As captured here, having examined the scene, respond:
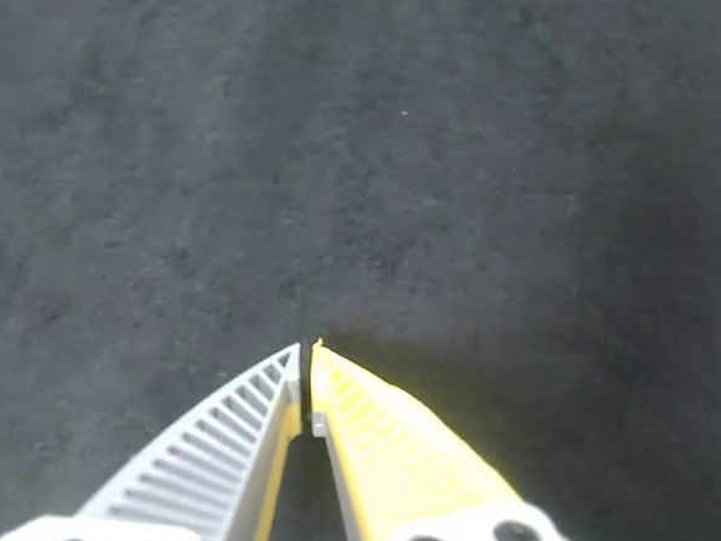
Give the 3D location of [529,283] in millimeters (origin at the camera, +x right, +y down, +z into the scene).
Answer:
(42, 3, 140)

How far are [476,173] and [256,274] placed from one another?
0.198 ft

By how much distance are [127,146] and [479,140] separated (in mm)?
87

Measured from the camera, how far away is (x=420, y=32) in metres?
0.14

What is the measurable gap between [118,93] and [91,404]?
0.08m

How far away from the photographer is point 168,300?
0.436 ft

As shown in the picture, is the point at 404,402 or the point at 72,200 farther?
the point at 72,200

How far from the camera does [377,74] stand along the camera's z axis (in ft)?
0.46

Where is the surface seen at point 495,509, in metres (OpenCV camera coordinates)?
(0.019, 0.033, 0.078)

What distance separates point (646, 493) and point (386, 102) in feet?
0.38

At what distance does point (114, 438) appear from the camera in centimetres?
13.0

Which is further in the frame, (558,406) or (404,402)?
(558,406)

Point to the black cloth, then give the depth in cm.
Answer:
[447,164], 14.0 cm

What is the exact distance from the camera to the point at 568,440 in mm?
139

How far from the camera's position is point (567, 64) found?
0.14 m

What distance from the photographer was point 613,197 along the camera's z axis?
143 millimetres

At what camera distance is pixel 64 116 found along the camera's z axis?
0.13 m
